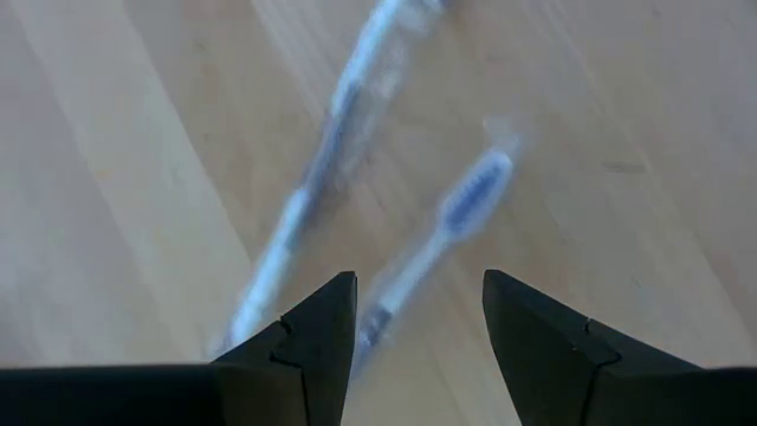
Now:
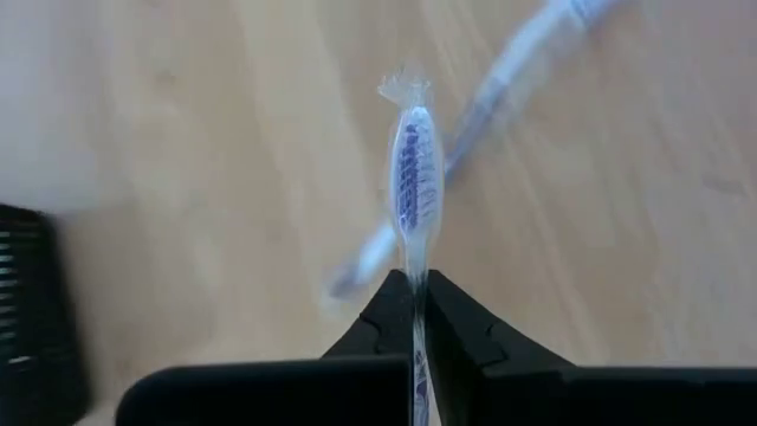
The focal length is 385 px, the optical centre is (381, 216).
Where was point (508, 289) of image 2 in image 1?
[411, 328]
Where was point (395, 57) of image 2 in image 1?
[232, 71]
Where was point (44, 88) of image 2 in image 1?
out of view
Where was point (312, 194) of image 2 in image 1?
[167, 252]
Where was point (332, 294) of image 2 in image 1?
hidden
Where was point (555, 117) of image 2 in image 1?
[427, 116]
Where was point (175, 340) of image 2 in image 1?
out of view
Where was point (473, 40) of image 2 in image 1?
[319, 38]
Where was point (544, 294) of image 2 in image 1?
[453, 326]
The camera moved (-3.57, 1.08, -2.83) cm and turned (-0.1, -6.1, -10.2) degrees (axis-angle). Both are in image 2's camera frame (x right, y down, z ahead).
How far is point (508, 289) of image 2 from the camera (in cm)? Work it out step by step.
Same point in image 1: (411, 328)
Lens distortion: small
Without the rotation = (411, 328) rotated by (0.1, 6.1, 10.2) degrees = (432, 336)
Shift in x = 432 - 508 = -76 px
Pixels from centre = 432 - 381 = 51 px
Depth = (focal length · move right - pixels from centre · move ahead) / shift = (385 · (-3.57) - 51 · (-2.83)) / (-76) = (-1374.45 - (-144.33)) / (-76) = -1230.12 / (-76) = 16.2 cm
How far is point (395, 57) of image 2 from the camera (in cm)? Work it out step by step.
Same point in image 1: (232, 71)
Lens distortion: small
Without the rotation = (232, 71) rotated by (0.1, 6.1, 10.2) degrees = (304, 55)
Shift in x = 304 - 395 = -91 px
Pixels from centre = 304 - 381 = -77 px
Depth = (focal length · move right - pixels from centre · move ahead) / shift = (385 · (-3.57) - (-77) · (-2.83)) / (-91) = (-1374.45 - 217.91) / (-91) = -1592.36 / (-91) = 17.5 cm
